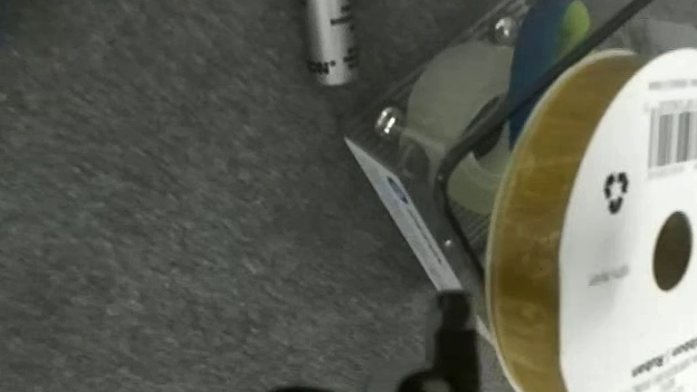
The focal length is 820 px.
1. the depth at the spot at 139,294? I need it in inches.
Around 9.9 inches.
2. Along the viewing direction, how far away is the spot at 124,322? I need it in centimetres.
Around 25.3 centimetres.
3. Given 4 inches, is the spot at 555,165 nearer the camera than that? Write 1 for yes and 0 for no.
0
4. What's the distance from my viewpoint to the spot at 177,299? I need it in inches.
Around 10.2 inches.
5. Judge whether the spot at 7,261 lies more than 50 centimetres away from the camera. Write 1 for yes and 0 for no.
0
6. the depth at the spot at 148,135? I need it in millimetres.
Around 240 millimetres.
